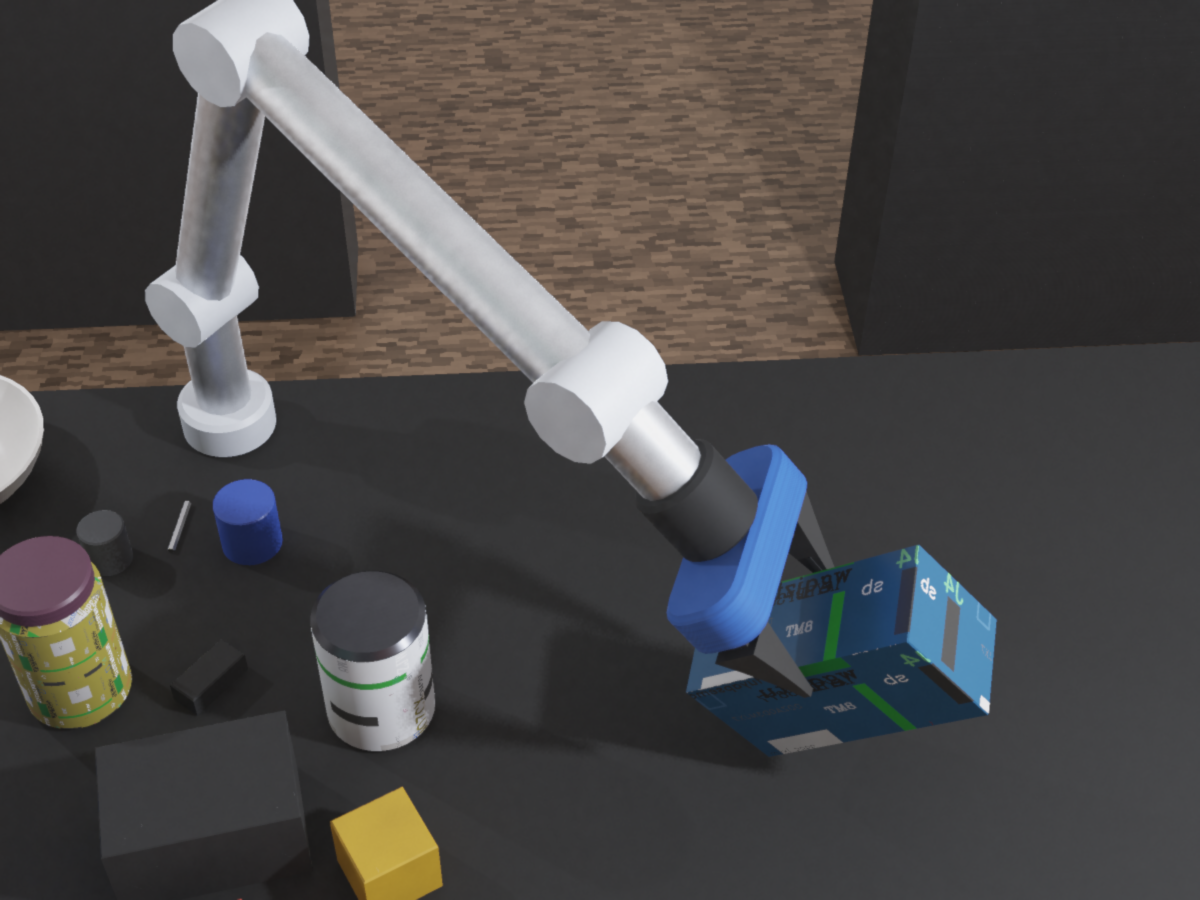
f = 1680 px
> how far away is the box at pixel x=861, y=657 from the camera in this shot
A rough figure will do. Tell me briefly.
98 centimeters, roughly.
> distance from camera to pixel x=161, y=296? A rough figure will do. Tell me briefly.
About 122 centimeters from the camera.
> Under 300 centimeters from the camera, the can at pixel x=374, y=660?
yes
